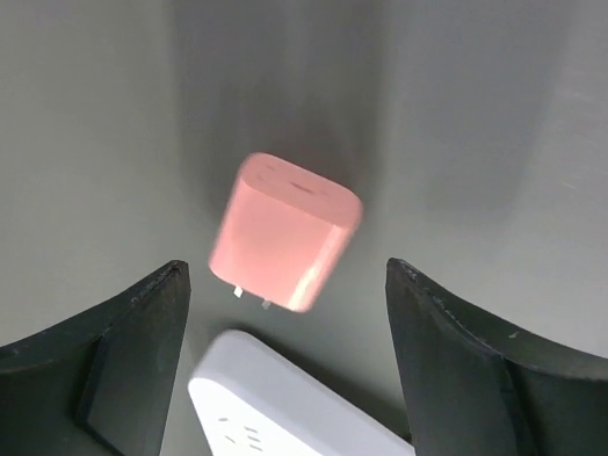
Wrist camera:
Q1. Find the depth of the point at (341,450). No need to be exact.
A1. 19cm

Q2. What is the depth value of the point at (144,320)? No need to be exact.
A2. 11cm

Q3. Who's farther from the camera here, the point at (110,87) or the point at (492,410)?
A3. The point at (110,87)

